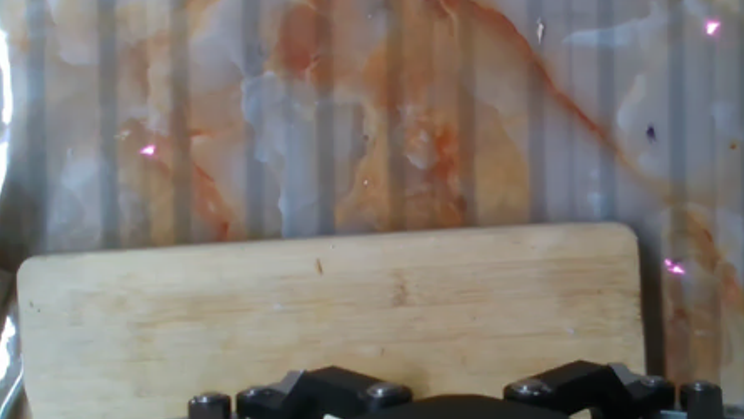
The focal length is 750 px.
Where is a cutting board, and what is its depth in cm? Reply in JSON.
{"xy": [446, 311], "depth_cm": 40.7}
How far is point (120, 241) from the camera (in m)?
0.421
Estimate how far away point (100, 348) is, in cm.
40.3
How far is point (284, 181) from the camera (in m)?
0.423
